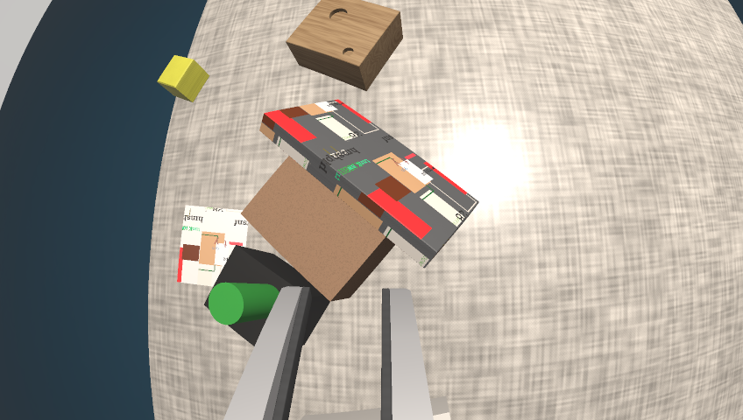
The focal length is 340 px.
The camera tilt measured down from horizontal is 75°.
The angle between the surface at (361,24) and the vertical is 90°.
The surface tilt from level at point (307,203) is 0°.
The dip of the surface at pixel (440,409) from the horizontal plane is 89°.
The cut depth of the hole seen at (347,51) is 5 mm.
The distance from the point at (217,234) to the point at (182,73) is 189 mm.
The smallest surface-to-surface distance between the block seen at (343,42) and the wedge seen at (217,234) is 159 mm.
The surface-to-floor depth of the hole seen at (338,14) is 5 mm.
